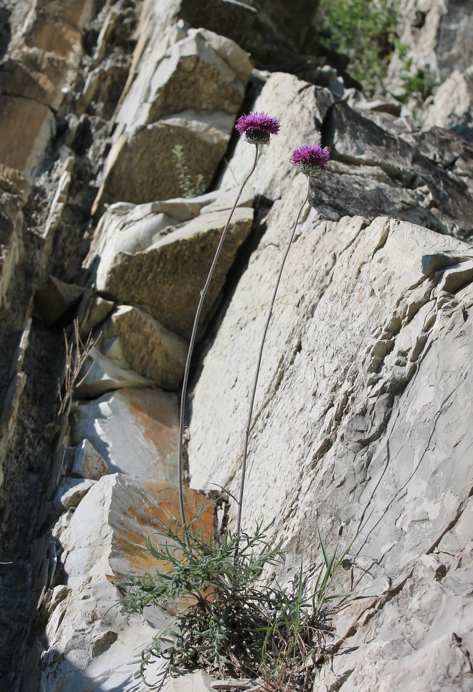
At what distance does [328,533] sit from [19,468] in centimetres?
243

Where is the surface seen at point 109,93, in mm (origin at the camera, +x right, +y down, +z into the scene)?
(-1434, -2849, 8041)

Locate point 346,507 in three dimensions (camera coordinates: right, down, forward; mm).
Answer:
(474, 699, 3039)

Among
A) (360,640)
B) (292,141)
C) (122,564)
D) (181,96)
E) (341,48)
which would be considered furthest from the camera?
(341,48)

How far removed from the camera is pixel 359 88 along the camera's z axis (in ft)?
30.1

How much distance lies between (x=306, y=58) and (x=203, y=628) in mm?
7145

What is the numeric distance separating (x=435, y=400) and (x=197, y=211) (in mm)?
3306

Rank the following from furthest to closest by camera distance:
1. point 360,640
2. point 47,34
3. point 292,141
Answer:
point 47,34 → point 292,141 → point 360,640

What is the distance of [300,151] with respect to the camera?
3.59 meters

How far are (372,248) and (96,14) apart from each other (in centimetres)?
714

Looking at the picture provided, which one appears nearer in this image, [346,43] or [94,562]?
[94,562]

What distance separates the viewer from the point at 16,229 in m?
5.66

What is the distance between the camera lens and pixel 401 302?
127 inches

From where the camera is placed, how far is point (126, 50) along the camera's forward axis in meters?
8.63

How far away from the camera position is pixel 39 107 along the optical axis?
7.57 meters

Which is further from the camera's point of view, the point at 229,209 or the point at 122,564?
the point at 229,209

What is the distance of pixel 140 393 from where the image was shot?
516 centimetres

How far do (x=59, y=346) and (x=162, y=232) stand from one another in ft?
4.06

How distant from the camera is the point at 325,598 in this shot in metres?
2.73

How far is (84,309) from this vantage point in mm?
5526

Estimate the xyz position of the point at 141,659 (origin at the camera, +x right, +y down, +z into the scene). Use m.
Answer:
(-0.40, 1.32, 2.96)

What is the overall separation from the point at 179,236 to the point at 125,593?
2811 mm

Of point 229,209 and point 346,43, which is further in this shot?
point 346,43
